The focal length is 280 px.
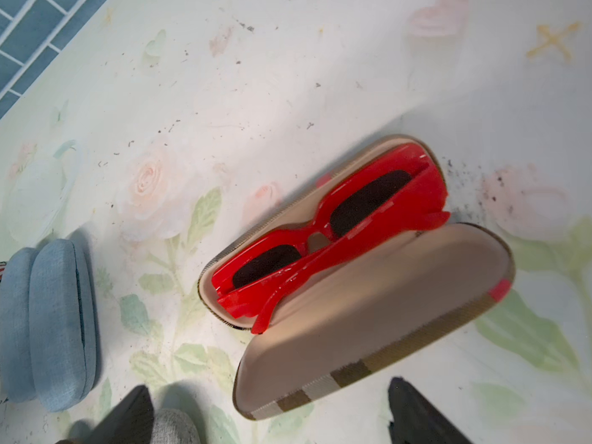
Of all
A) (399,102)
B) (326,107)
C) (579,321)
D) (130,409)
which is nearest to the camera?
(130,409)

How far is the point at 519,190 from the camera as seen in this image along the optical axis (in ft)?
0.574

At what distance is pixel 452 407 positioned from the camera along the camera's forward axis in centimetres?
16.3

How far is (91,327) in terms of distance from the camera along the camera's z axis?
0.887 feet

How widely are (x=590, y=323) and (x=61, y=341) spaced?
0.381m

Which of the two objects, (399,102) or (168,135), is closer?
(399,102)

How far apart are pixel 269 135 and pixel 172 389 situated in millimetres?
220

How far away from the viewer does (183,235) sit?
26.0 cm

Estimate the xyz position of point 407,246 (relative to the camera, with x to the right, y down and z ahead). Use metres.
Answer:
(0.062, 0.014, 0.170)

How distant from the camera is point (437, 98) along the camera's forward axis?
0.203 meters

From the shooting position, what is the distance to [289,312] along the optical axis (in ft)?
0.606

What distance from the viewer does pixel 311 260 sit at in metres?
0.170

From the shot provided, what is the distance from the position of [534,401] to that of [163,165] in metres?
0.325

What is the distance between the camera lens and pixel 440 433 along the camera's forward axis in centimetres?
7.2

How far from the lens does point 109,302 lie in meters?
0.282

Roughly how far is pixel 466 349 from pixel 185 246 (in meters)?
0.222

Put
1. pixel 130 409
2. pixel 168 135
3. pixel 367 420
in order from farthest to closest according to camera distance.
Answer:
pixel 168 135, pixel 367 420, pixel 130 409

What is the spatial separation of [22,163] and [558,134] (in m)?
0.639

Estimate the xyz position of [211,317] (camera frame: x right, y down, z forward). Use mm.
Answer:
(-71, 75, 230)

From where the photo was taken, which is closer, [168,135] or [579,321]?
[579,321]

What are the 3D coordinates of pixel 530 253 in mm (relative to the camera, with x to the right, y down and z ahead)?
(125, 16, 166)

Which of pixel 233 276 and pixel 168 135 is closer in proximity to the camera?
pixel 233 276

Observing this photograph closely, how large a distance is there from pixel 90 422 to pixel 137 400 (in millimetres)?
277
